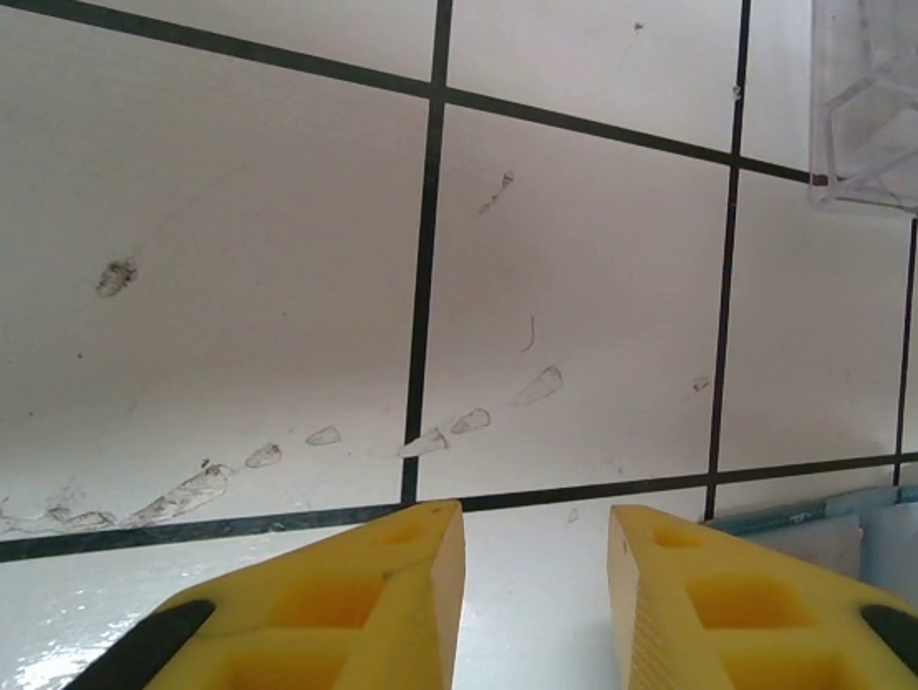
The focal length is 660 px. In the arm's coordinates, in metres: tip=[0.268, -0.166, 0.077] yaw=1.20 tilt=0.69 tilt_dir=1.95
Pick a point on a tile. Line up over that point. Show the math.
Tile: pixel (575, 287)
Spot straight below the gripper: (381, 439)
Error right in the image ≈ 0.054 m
Error up in the image ≈ 0.036 m
Image right, in the arm's axes = (cos(yaw), sin(yaw)) = (cos(1.20), sin(1.20)) = (0.362, 0.932)
Image up, in the arm's axes = (-sin(yaw), cos(yaw)) = (-0.932, 0.362)
Move = error right * image right + error up * image up = 0.054 * (0.362, 0.932) + 0.036 * (-0.932, 0.362) = (-0.014, 0.063) m
New position = tip + move = (0.268, -0.166) + (-0.014, 0.063) = (0.254, -0.103) m
Length of the move = sqrt((-0.014)^2 + 0.063^2) = 0.065 m
Lined up to begin with (within 0.02 m)? 0.065 >= 0.02, so no
